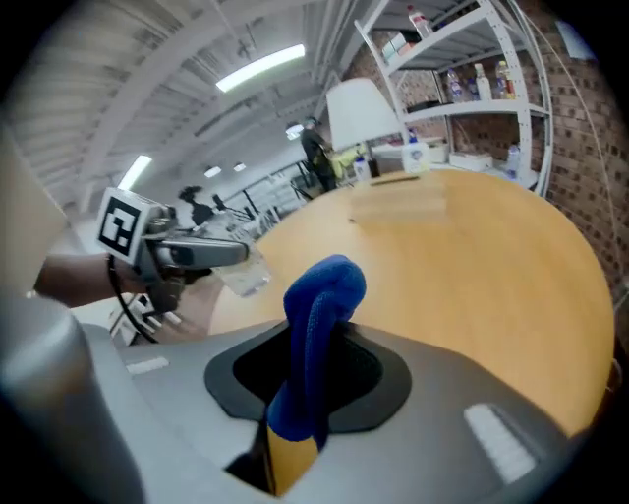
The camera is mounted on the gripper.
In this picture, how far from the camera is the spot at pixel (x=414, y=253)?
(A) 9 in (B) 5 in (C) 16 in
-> (A)
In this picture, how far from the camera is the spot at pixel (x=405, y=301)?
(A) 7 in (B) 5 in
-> (A)
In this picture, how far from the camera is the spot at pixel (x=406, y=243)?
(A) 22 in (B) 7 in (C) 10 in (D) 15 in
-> (C)
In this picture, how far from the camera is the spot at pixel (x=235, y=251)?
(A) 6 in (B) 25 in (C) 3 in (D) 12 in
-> (A)
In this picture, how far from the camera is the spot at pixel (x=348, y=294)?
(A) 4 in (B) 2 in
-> (A)
